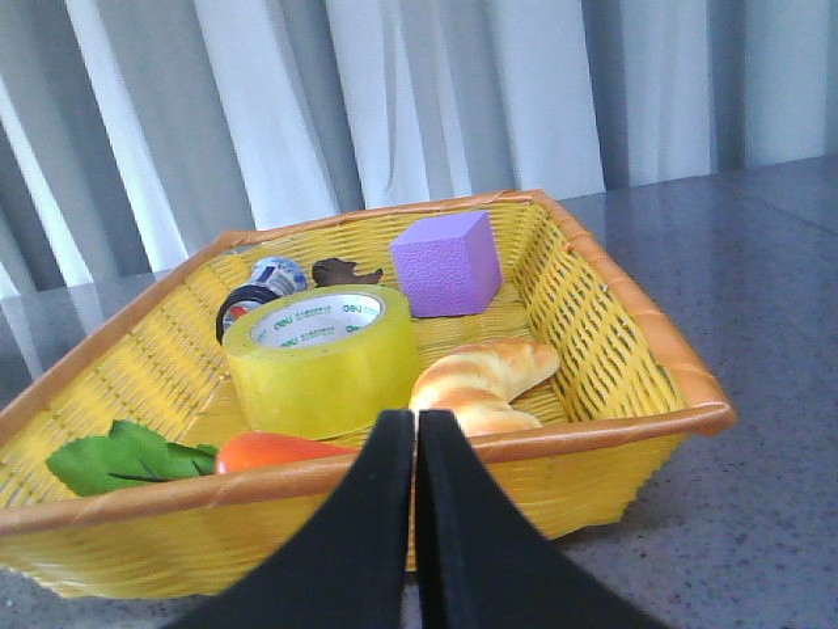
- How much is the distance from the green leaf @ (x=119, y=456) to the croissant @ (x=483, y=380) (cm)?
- ~16 centimetres.
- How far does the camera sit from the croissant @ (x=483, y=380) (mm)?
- ~306 millimetres.
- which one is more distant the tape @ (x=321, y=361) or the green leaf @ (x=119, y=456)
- The tape.
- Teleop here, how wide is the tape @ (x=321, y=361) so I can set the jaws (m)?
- ~0.11 metres.
